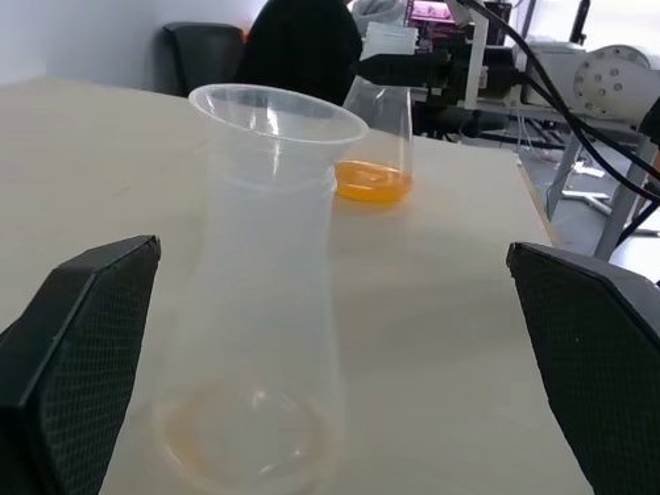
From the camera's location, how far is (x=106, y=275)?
73mm

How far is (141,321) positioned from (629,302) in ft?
0.249

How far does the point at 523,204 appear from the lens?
0.566 metres

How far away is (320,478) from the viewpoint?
21.5cm

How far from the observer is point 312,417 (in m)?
0.241

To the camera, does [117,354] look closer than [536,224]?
Yes

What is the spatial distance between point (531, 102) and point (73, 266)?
43.3cm

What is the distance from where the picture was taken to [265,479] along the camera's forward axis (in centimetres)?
20.9

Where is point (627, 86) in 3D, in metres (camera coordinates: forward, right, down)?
(0.374, 0.212, -0.115)

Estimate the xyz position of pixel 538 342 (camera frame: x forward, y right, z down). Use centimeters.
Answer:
(9.4, 3.6, 1.7)

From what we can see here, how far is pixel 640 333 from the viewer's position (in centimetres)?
6.8

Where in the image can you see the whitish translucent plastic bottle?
(252, 342)

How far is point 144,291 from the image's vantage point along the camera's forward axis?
90mm

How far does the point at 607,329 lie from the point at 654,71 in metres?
0.374

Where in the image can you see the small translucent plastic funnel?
(277, 119)

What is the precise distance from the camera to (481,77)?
1.266ft

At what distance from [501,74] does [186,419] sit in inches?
12.87

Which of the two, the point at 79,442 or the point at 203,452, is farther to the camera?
the point at 203,452

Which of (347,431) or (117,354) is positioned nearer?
(117,354)
